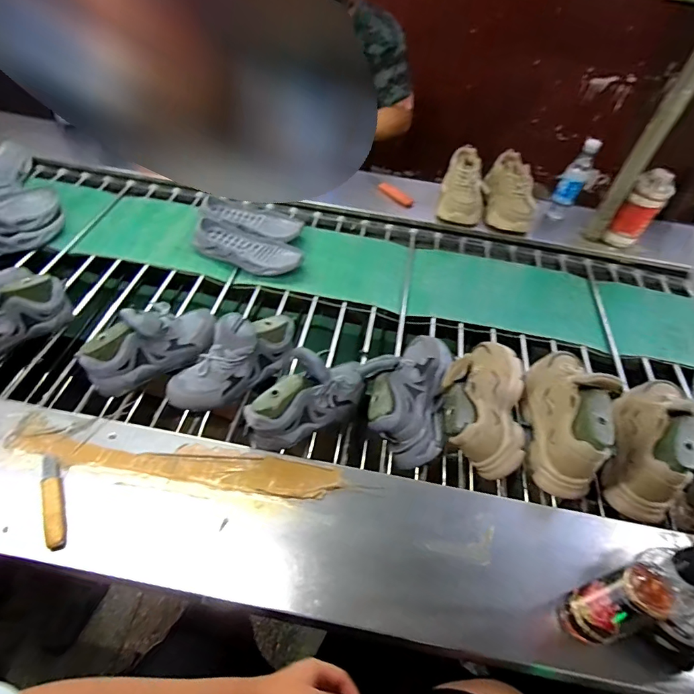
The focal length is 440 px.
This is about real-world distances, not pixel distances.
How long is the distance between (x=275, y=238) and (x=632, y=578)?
38.65 inches

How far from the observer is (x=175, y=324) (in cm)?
82.9

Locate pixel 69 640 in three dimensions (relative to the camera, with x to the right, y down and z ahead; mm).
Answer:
(-689, 727, 974)

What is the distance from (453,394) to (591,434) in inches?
8.65

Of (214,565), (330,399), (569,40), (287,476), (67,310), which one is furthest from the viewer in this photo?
(569,40)

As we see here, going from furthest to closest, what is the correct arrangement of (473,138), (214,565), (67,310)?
(473,138), (67,310), (214,565)

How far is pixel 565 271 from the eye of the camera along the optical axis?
50.15 inches

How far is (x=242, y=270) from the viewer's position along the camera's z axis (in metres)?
1.069

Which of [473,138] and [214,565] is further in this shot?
[473,138]

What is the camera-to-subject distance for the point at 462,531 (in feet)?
2.141

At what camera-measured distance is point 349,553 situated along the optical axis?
1.997 ft

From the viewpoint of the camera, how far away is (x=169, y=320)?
82.3cm

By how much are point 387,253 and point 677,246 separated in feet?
2.872

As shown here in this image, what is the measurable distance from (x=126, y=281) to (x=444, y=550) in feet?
2.976

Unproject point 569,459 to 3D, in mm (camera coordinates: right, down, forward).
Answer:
(362, 189, 716)

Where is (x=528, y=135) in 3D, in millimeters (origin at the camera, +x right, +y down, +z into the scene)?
(924, -1065, 2447)

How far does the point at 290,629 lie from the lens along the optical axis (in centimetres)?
109.1

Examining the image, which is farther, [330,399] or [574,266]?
[574,266]

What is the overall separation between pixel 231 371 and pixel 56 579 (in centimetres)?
65.7

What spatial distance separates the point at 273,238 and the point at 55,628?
1.083 metres

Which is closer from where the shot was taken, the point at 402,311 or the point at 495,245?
the point at 402,311

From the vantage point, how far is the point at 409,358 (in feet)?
2.716

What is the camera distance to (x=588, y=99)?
2.280 m
